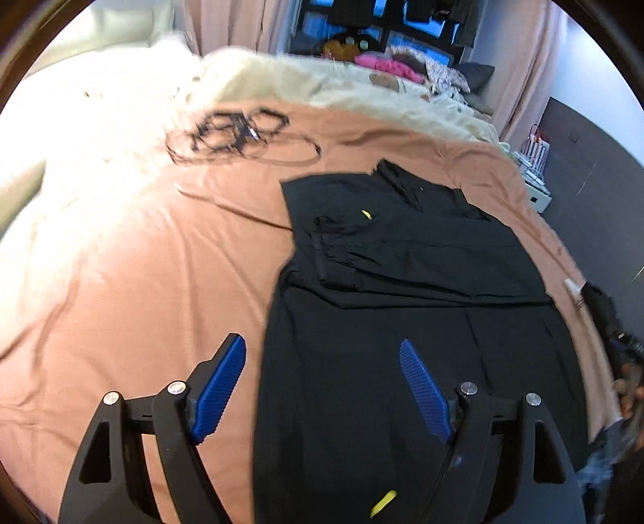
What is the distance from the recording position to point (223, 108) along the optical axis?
56.7 centimetres

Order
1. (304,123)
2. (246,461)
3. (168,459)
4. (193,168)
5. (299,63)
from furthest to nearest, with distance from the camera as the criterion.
(299,63), (304,123), (193,168), (246,461), (168,459)

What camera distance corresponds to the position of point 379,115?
75.7 centimetres

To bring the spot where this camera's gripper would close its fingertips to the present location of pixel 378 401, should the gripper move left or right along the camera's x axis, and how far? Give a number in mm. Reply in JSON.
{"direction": "right", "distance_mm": 58}

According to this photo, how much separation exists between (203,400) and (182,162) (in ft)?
1.832

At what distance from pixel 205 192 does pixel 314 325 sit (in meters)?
0.318

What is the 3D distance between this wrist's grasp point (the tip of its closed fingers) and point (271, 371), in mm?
114

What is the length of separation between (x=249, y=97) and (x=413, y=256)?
77.8 cm

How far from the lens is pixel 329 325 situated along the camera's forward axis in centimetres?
26.2

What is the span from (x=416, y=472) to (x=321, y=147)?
2.167 ft

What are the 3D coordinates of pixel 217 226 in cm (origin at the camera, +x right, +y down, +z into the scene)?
(-15.6, -7.1, 35.0)

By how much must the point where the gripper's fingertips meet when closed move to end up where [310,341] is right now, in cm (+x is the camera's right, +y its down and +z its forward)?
(-0.9, 3.5, 11.6)

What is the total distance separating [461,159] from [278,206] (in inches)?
25.82

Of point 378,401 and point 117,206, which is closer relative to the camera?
point 378,401

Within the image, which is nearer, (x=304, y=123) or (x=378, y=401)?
(x=378, y=401)

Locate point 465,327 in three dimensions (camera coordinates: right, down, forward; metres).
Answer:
(0.198, 0.075, 0.289)

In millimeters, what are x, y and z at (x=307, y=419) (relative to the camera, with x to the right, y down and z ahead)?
(-11, 131, 193)

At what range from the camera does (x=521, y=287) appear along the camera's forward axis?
1.165 feet

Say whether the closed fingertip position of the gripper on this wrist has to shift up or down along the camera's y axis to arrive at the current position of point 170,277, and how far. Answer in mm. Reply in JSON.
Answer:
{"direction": "up", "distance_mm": 29}

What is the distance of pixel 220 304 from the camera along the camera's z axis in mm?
269

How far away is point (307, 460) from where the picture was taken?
6.59 inches

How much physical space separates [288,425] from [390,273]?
21.2cm

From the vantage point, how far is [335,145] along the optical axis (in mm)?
597

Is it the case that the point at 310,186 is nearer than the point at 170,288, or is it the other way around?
the point at 170,288

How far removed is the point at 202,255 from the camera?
0.310m

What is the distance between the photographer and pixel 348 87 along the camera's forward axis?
782mm

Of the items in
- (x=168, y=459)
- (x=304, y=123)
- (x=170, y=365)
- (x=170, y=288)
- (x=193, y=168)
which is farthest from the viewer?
(x=304, y=123)
